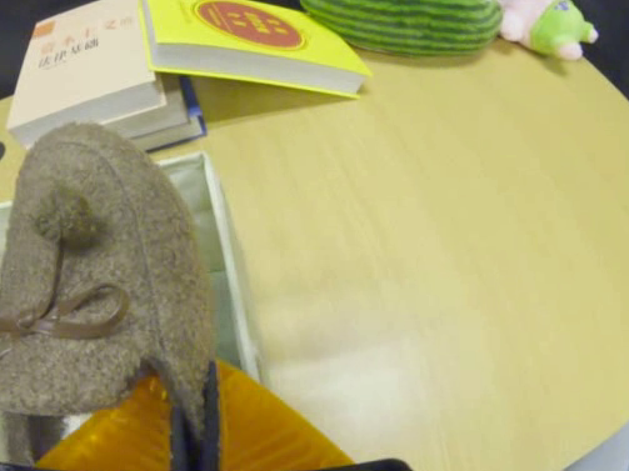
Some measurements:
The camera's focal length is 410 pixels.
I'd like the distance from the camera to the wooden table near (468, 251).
The distance between the lens and the wooden table near (468, 251) is 378 millimetres.
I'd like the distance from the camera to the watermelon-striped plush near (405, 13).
The distance between the lens and the watermelon-striped plush near (405, 13) is 444 millimetres.
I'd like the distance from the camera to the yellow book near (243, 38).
The distance between the lens and the yellow book near (243, 38) is 380 millimetres.
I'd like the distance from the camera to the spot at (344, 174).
The distance between the lens and the spot at (344, 174) is 429 millimetres.
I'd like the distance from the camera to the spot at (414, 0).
The distance between the lens and the spot at (414, 0) is 429 millimetres.
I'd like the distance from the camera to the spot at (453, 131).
The distance between the lens and the spot at (453, 131) is 469 millimetres.
